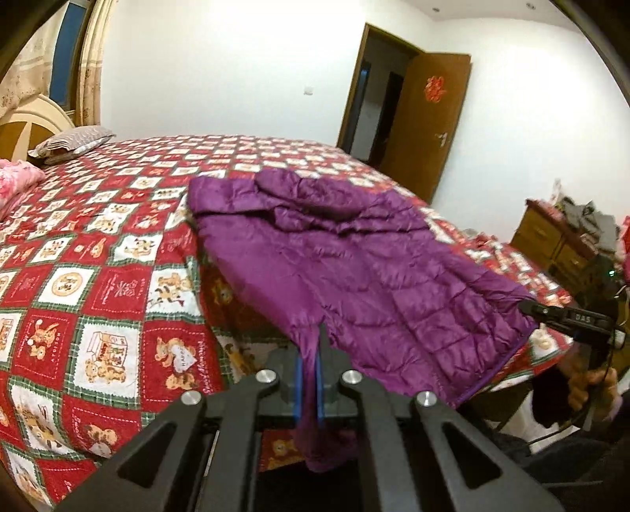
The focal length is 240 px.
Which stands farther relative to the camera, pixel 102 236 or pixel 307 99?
pixel 307 99

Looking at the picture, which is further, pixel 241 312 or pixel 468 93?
pixel 468 93

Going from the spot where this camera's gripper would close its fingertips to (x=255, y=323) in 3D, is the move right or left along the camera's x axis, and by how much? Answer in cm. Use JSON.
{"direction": "left", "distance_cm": 5.3}

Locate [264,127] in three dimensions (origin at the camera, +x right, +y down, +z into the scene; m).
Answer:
(-0.412, -1.346, 2.007)

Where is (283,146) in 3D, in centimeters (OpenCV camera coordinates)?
(-12.3, -62.3, 111.8)

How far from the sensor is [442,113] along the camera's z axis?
5.987 feet

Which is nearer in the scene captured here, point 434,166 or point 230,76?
point 230,76

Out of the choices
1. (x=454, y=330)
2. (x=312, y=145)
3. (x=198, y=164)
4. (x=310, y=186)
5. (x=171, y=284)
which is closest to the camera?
(x=454, y=330)

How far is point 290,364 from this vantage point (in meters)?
0.094

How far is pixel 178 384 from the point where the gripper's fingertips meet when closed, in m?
0.149

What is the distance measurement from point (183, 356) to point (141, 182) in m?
0.553

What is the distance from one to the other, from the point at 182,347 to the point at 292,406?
17.9cm

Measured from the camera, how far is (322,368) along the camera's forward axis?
9.0 cm

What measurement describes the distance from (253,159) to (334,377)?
840mm

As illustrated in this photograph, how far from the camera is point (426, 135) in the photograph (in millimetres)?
2124

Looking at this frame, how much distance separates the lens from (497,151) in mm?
1442

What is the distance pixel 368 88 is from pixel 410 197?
13.135ft

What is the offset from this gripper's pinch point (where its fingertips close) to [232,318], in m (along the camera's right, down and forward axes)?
(-0.078, 0.017, 0.109)

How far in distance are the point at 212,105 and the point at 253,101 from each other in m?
0.383

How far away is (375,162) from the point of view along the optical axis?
13.551ft

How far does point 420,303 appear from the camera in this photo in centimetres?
25.8

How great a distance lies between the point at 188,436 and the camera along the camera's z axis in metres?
0.052

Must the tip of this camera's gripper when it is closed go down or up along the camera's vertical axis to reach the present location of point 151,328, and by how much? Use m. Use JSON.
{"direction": "down", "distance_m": 0.028}

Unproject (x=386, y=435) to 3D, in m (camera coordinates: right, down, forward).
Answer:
(0.022, 0.047, 0.053)

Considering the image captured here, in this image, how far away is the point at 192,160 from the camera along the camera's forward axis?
2.319ft

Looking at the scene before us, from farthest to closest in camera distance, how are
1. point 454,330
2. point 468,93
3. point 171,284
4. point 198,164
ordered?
point 468,93
point 198,164
point 171,284
point 454,330

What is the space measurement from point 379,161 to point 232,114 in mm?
3034
